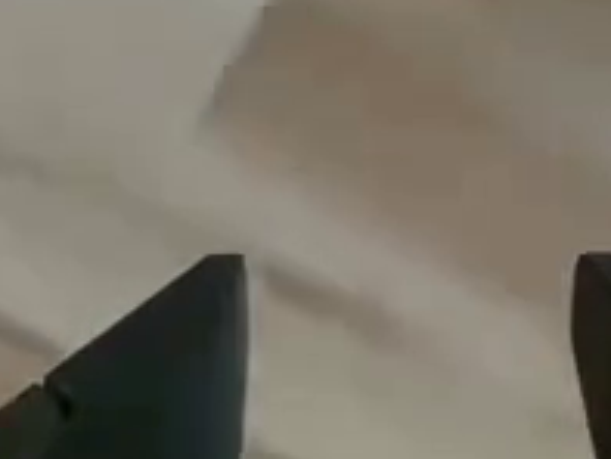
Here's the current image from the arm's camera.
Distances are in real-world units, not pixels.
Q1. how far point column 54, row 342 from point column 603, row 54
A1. about 5.2 in

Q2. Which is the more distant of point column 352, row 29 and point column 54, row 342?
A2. point column 54, row 342

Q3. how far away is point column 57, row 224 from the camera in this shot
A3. about 8.5 in

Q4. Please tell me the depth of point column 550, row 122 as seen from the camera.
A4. about 8.1 in

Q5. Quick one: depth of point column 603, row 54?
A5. about 7.8 in

